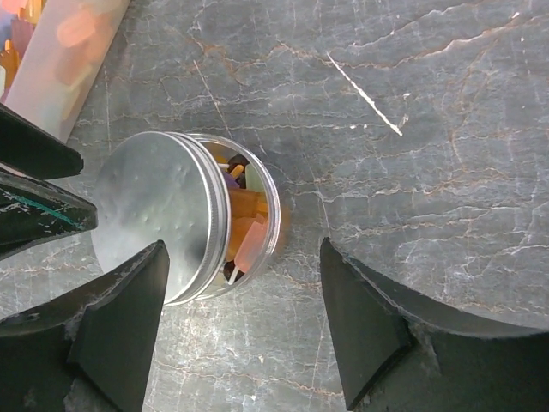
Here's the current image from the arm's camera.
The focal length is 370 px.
[request] Report the depth value at pixel column 131, row 168. Answer in a sentence.
[reply] Pixel column 131, row 168 has a depth from the camera of 7in.
[request] Figure out whether pixel column 265, row 241 or pixel column 132, row 95 is nearer the camera. Answer in a sentence.
[reply] Out of pixel column 132, row 95 and pixel column 265, row 241, closest to the camera is pixel column 265, row 241.
[request] Is the separation between pixel column 316, row 225 and the camera under 12in?
[reply] Yep.
[request] Range to pixel column 88, row 40? Answer in a sentence.
[reply] In camera coordinates, pixel column 88, row 40 has a depth of 10in.
[request] What depth does the camera see pixel column 10, row 20 at? Tell me briefly.
[reply] From the lens, pixel column 10, row 20 is about 10in away.
[request] What's the range from the camera to pixel column 73, row 105? Answer in a sentence.
[reply] The distance from the camera to pixel column 73, row 105 is 10in.
[request] Please determine how far apart pixel column 131, row 168 and pixel column 316, row 225 are. Answer in a sentence.
[reply] Between pixel column 131, row 168 and pixel column 316, row 225, the distance is 4in.
